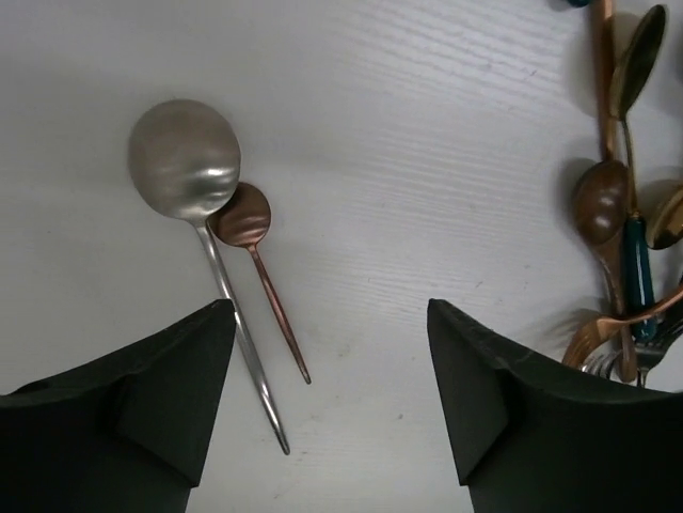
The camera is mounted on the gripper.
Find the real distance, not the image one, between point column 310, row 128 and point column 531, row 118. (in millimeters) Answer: About 109 millimeters.
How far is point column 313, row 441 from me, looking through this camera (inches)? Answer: It's 10.5 inches away.
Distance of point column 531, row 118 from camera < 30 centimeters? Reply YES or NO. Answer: YES.
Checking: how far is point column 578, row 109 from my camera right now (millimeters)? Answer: Looks like 205 millimeters.
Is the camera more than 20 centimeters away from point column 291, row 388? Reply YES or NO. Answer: YES.
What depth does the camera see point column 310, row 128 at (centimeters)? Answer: Its depth is about 19.3 centimeters.
